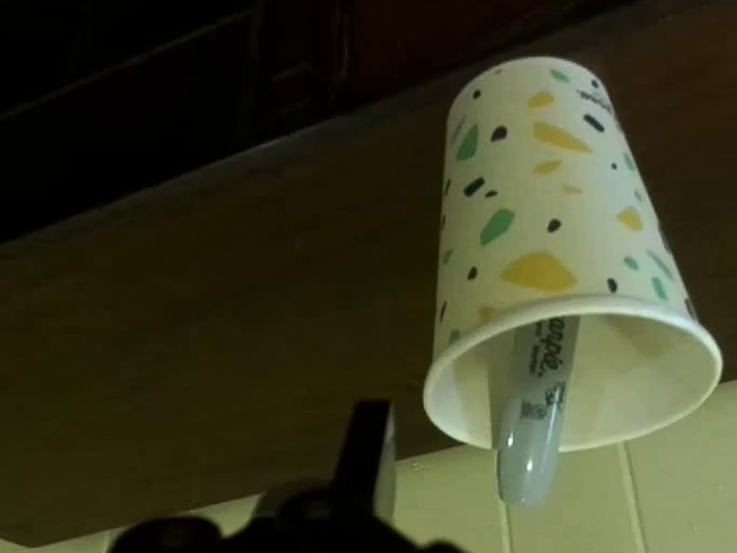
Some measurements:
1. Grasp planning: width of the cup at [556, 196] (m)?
approximately 0.071 meters
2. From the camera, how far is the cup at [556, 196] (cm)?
approximately 22.2 centimeters
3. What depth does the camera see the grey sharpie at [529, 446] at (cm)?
approximately 25.1 centimeters
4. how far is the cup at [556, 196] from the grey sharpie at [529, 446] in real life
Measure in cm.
approximately 8.0 centimeters
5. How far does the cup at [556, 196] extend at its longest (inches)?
approximately 5.0 inches
